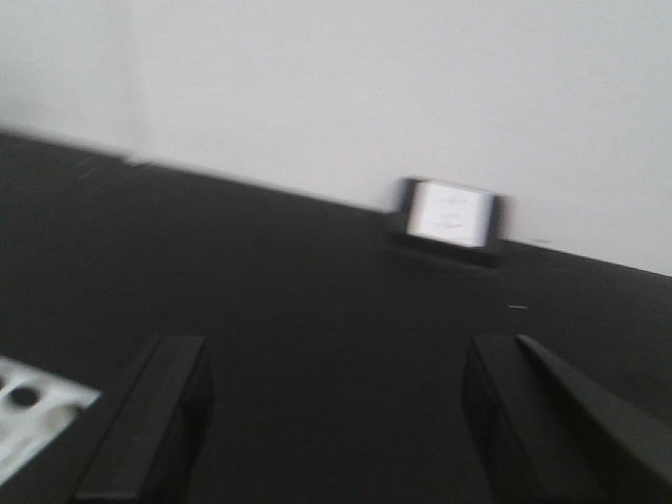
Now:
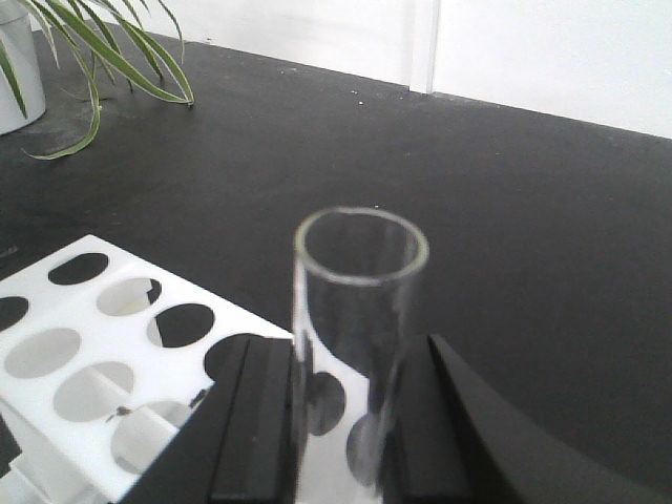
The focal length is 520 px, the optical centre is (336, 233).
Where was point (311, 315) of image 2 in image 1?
moved
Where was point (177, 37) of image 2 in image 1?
out of view
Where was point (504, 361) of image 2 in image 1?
[144, 347]
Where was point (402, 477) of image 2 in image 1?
on the gripper
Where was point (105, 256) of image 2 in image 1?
out of view
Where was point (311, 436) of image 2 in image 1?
out of view
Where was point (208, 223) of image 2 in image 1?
out of view
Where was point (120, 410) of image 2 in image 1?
out of view
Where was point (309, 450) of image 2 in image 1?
out of view
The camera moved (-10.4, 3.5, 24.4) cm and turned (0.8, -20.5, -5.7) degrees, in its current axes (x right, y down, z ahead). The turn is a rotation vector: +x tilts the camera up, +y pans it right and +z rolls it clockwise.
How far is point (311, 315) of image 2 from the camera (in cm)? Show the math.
In image 1: it moved, so can't triangulate
Estimated depth ≈ 8.7 cm
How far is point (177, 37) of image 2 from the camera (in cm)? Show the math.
In image 1: out of view, so can't triangulate
Estimated depth ≈ 89.9 cm
